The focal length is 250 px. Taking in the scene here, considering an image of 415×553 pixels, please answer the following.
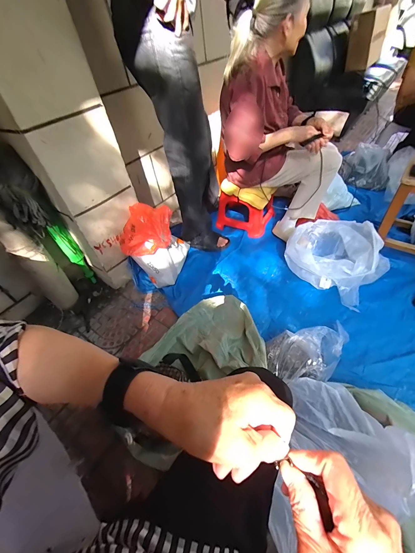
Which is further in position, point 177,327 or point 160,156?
point 160,156

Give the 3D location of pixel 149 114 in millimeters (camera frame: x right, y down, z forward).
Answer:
(-293, -819, 1241)

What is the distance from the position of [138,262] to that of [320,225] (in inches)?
35.72

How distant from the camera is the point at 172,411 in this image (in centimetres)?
18.8

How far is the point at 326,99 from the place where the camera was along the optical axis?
2027 millimetres

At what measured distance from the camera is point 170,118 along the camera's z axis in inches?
36.25

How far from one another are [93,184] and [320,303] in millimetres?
1039

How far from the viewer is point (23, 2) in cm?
61.3

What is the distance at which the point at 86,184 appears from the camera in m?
0.903

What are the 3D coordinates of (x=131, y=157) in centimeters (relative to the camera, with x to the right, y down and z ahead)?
(-38.7, -60.5, 125.3)

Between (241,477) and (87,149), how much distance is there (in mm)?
992

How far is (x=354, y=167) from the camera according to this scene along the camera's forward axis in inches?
61.94

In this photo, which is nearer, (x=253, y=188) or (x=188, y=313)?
(x=188, y=313)

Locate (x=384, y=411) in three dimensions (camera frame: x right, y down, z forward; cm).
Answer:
(48.6, 37.0, 67.4)

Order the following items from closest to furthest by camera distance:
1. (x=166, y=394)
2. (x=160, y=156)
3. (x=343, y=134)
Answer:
1. (x=166, y=394)
2. (x=160, y=156)
3. (x=343, y=134)

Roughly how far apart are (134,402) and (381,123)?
279.6cm

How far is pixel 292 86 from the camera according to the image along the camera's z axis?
75.82 inches

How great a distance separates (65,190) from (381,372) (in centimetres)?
126.2

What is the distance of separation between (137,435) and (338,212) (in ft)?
4.835

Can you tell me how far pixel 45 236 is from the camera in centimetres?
100.2

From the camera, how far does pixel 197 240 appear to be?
4.415 ft

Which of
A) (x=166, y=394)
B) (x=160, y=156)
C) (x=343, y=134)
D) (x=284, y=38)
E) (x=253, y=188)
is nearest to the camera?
(x=166, y=394)
